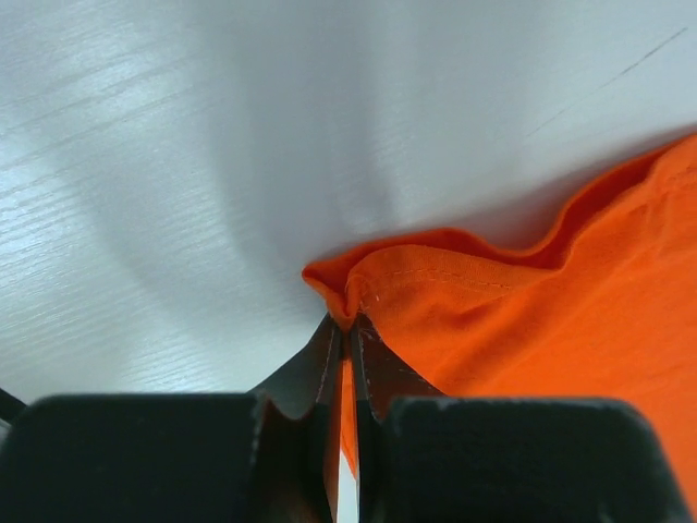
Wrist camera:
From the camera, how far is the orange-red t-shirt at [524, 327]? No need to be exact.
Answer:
16 cm.
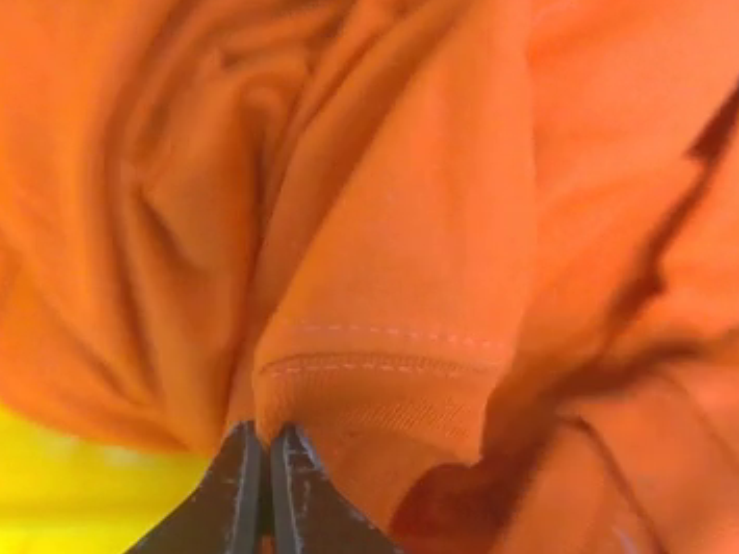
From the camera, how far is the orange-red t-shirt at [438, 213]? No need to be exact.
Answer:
15 cm.
